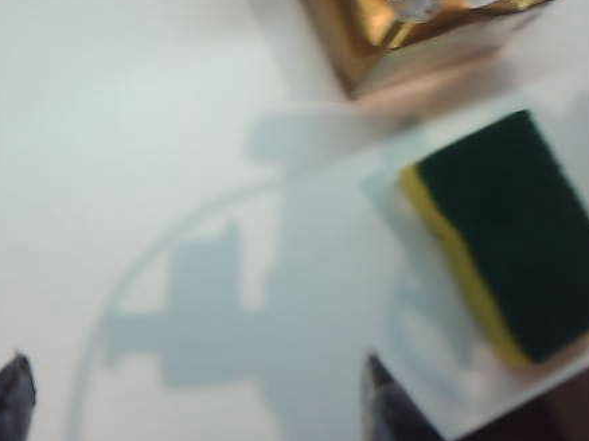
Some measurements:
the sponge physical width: 6.9cm
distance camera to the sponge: 28.2cm
